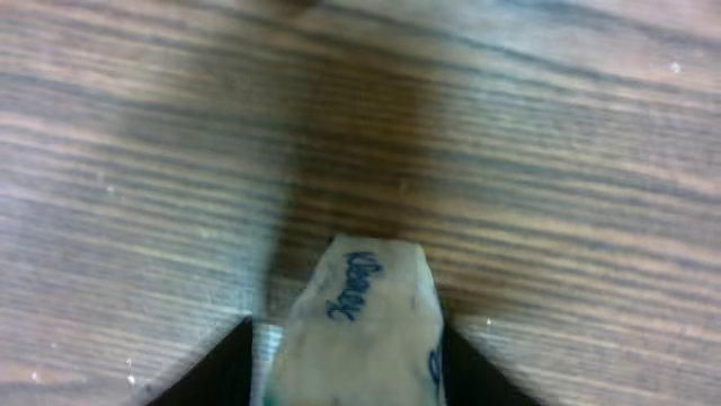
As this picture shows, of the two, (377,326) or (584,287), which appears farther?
(584,287)

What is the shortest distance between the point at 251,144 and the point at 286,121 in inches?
0.42

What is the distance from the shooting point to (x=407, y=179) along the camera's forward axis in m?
0.09

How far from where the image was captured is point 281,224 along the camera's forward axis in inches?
3.73

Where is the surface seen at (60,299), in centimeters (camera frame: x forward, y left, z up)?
(10.7, 8.8, -2.9)

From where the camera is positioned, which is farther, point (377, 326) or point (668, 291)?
point (668, 291)

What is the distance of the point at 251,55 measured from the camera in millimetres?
82

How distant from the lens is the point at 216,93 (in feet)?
0.28

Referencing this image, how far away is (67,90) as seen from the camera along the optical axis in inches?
3.43

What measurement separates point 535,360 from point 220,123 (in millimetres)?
106

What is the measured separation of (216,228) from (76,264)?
45 millimetres

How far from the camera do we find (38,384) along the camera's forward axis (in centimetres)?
11.9

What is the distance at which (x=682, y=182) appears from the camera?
3.32 inches

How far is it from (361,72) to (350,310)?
0.167ft

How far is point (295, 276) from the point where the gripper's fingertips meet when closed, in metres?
0.02

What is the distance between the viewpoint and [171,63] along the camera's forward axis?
0.08m

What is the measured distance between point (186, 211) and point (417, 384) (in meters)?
0.07

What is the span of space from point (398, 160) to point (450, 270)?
0.106 ft

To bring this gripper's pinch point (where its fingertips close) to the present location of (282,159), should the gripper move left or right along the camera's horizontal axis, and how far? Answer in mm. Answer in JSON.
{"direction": "left", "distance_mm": 18}

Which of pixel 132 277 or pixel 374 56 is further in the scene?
pixel 132 277

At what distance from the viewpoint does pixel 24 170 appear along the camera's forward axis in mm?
95

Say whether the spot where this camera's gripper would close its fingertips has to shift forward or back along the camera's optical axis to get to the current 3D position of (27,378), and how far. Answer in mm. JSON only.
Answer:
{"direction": "forward", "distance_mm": 23}

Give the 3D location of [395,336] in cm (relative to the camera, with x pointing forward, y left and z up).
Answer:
(6.7, -0.7, -2.5)

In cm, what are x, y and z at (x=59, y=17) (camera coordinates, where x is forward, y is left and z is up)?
(8.2, 6.8, 4.2)

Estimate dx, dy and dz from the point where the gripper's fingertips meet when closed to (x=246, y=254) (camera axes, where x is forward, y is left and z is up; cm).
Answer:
(0.3, 3.0, 2.1)
